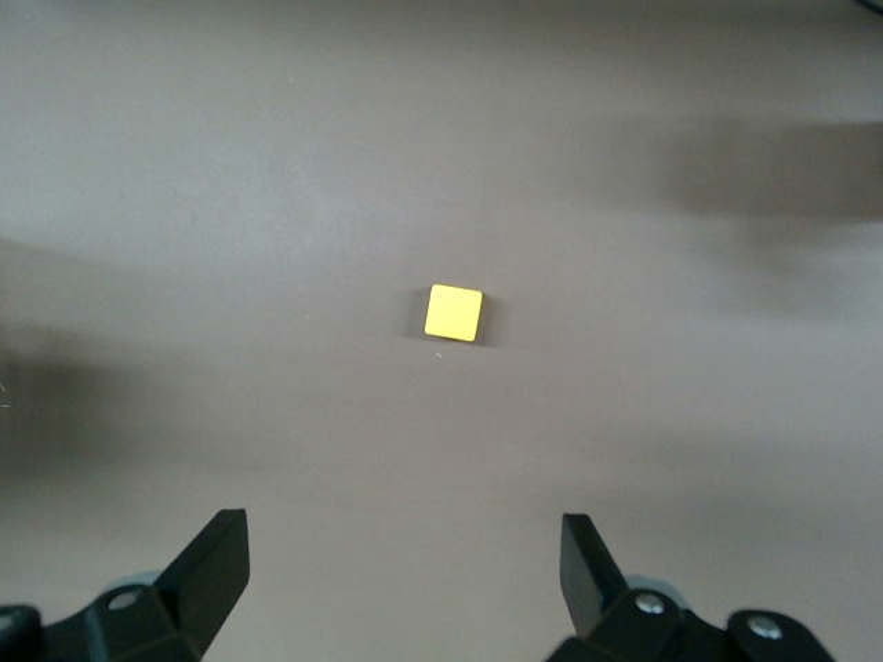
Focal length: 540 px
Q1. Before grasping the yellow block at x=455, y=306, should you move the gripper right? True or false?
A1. true

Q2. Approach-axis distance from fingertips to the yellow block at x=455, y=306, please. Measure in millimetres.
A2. 368 millimetres

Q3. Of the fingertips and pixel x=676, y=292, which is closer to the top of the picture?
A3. pixel x=676, y=292

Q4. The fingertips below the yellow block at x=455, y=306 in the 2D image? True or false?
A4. true

